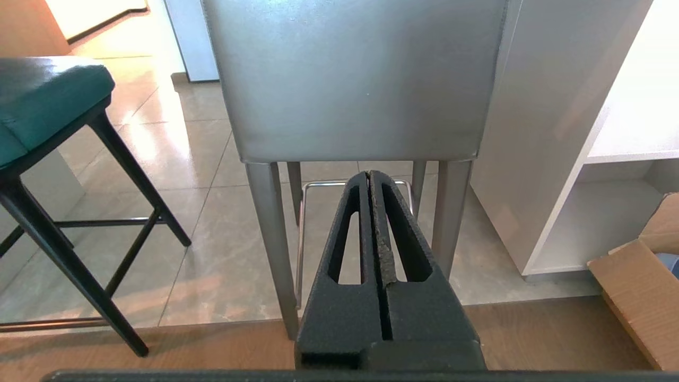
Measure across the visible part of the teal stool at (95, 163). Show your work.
Real size ≈ 59.2 cm
Edges: (95, 61), (95, 326)
Size in the image = 326 − 61 = 265 px
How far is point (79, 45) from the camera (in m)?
2.923
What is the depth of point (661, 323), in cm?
67.3
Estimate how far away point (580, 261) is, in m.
0.857
